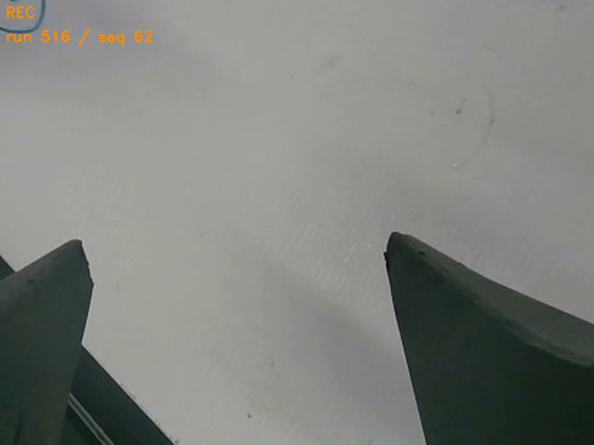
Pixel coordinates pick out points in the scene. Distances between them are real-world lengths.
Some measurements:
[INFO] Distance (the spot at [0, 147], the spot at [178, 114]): 6.5 inches.
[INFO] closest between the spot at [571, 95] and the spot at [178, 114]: The spot at [571, 95].
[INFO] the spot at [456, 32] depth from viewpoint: 11.8 inches.
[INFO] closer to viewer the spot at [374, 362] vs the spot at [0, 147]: The spot at [374, 362].
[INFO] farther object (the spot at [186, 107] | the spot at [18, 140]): The spot at [18, 140].
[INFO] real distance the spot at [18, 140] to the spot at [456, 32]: 12.5 inches.
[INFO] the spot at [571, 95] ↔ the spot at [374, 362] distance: 6.2 inches.
